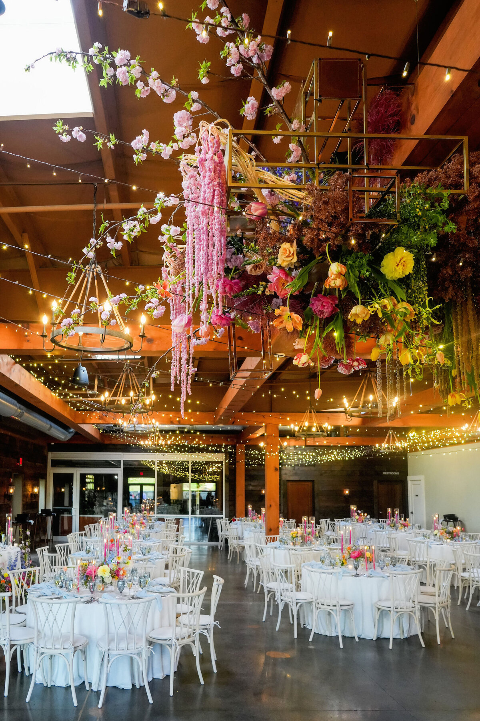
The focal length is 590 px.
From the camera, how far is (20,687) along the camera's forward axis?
5.51 metres

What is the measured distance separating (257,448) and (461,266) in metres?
17.8

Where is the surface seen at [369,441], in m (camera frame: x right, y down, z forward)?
(3.88, 2.41, 17.70)

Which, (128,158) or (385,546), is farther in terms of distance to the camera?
(385,546)

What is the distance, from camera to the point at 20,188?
212 inches

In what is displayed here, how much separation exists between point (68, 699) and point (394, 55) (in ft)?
18.0

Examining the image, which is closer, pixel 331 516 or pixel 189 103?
pixel 189 103

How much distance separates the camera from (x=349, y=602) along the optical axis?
720 cm

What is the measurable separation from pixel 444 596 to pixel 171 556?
12.5 feet

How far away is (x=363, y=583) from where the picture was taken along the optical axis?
7410 millimetres

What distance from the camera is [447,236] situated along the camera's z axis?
207cm

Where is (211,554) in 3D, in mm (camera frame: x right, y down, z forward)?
(-801, 5339, 16344)

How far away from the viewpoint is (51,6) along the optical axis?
3.12 m

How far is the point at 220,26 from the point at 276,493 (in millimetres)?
12192

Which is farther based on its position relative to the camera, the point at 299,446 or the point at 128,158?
the point at 299,446

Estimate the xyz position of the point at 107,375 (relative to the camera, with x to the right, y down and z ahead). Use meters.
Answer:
(-2.78, 0.32, 12.46)

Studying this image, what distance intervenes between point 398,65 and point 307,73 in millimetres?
521

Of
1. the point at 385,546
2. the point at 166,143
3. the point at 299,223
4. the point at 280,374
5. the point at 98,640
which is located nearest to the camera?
the point at 299,223

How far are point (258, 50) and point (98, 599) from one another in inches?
204

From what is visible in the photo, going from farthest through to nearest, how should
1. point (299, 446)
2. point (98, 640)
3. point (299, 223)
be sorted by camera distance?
1. point (299, 446)
2. point (98, 640)
3. point (299, 223)

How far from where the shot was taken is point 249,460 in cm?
1980

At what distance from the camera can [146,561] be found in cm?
885

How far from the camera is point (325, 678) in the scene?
5730 millimetres
